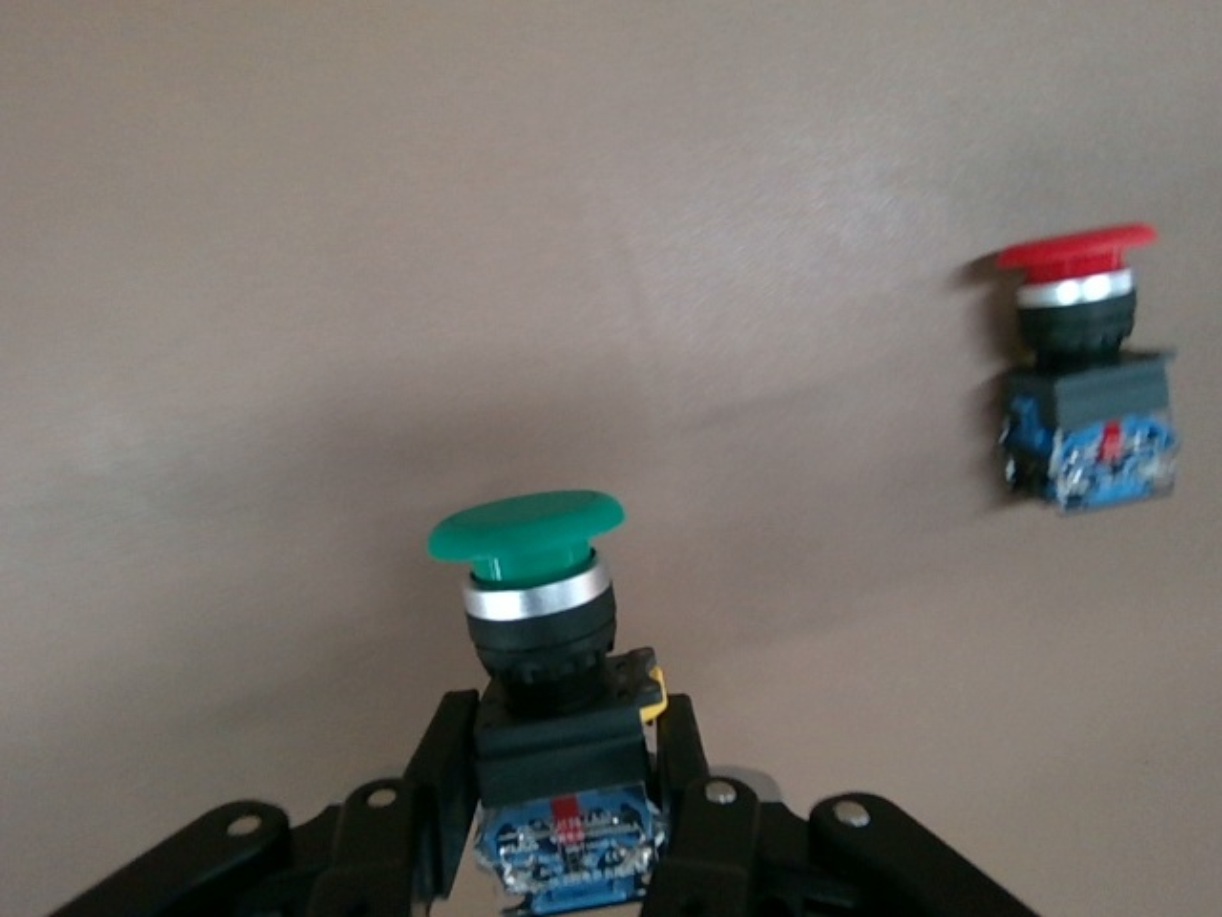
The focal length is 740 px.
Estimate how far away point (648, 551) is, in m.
0.24
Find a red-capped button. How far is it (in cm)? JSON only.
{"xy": [1054, 258], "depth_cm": 20.0}
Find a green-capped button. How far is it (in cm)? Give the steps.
Position in the image: (520, 543)
Endpoints: (436, 559), (620, 522)
Apparent size = √((620 − 436)² + (559 − 522)²) = 188 px
Actual size ≈ 3.6 cm
Distance = focal length × actual size ÷ apparent size = 740 × 3.6 ÷ 188 = 14.2 cm
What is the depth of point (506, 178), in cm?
21.9
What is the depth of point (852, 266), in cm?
22.6
